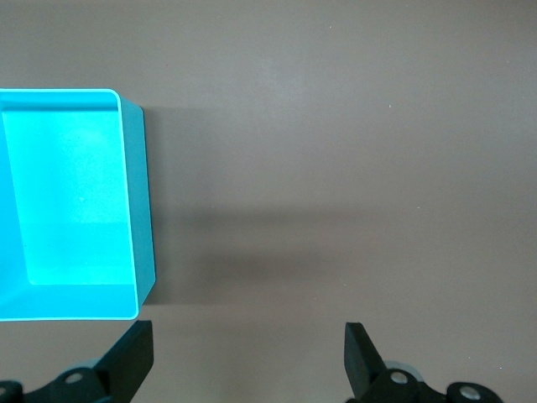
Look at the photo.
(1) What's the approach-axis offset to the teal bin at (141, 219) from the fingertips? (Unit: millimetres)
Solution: The teal bin at (141, 219) is 331 mm ahead.
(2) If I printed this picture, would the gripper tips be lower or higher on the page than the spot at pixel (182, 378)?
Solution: In the picture, the gripper tips appear higher than the spot at pixel (182, 378).
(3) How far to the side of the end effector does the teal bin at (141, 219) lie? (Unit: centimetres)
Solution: 18.8 cm left, approximately.
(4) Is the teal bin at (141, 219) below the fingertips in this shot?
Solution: No.
